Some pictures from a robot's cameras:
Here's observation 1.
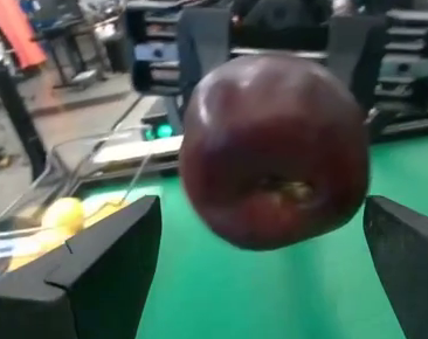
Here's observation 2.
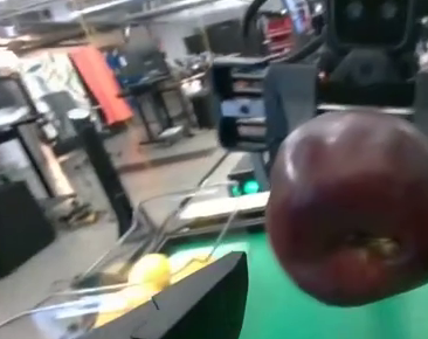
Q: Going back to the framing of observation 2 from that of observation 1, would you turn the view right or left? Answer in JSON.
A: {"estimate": "left"}
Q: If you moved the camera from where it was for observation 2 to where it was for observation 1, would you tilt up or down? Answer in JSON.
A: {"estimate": "down"}
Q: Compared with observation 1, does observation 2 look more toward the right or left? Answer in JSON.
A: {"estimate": "left"}
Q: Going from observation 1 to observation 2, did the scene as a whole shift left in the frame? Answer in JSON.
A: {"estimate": "no"}
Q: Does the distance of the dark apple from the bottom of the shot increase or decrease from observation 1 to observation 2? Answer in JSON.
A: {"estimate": "decrease"}
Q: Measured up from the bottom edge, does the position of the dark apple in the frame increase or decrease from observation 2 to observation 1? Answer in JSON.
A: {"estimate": "increase"}
